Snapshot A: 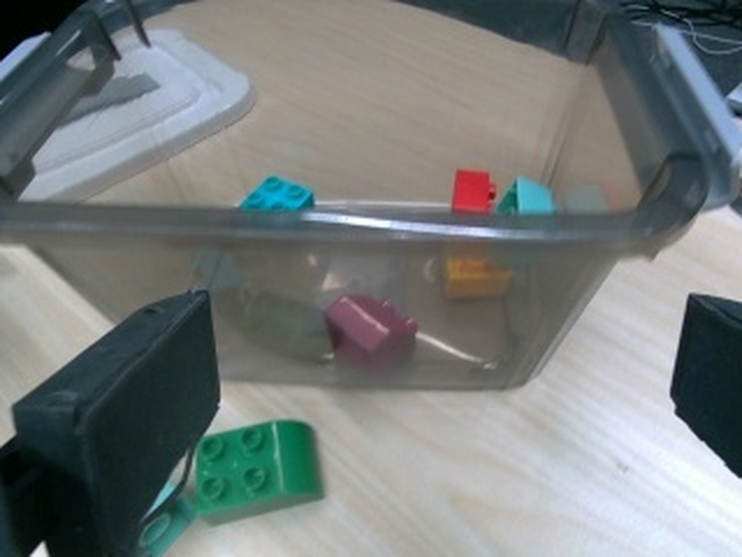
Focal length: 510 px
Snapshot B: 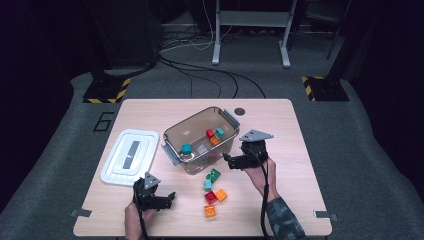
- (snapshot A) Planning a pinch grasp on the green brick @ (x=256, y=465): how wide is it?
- I'd say 3.4 cm.
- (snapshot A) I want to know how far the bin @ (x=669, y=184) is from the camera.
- Maybe 14.2 cm.
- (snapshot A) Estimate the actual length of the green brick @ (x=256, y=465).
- close to 4.9 cm
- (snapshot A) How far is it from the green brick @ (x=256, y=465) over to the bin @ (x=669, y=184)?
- Roughly 17.9 cm.
